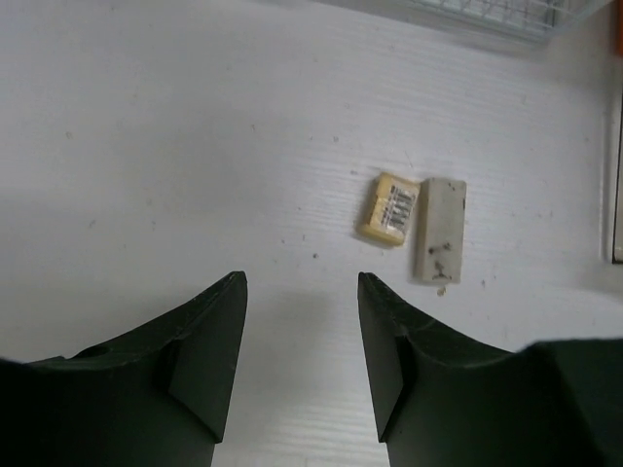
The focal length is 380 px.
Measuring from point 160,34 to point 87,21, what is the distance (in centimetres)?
3.6

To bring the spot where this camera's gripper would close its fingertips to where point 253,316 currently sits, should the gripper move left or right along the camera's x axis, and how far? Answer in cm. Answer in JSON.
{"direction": "left", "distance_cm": 2.4}

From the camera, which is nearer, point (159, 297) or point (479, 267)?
point (159, 297)

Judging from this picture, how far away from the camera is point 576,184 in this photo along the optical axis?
0.218 meters

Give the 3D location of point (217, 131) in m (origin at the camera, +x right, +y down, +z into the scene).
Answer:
(-0.049, -0.055, 0.194)

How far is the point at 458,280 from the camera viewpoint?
0.634 feet

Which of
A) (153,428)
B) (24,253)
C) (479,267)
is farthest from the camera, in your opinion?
(479,267)

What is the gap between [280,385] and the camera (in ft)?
0.619

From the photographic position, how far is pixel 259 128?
7.74 inches

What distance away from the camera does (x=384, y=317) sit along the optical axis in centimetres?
9.5

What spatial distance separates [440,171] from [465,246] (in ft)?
0.141

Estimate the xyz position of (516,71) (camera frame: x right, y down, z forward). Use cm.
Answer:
(11.7, -9.7, 21.8)

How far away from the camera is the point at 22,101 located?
0.183 metres

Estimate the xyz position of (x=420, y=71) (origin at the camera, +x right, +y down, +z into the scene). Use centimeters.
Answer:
(5.9, -9.3, 21.0)

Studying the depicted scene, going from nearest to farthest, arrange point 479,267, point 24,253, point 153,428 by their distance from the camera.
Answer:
1. point 153,428
2. point 24,253
3. point 479,267

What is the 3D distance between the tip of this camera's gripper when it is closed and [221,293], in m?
0.040

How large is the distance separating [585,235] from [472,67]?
116 mm

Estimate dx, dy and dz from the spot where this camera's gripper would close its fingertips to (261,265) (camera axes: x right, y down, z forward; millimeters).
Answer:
(-21, -3, 42)

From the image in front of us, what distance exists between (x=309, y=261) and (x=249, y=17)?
0.434ft

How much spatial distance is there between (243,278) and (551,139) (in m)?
0.193

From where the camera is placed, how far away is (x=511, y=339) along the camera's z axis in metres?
0.206

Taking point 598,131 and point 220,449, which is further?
point 598,131

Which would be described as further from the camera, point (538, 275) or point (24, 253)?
point (538, 275)

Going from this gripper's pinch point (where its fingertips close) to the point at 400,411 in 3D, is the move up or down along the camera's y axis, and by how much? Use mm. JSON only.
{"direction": "down", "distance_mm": 19}

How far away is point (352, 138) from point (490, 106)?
0.272 feet

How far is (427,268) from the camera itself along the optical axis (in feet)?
0.629

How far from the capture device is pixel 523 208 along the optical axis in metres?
0.212
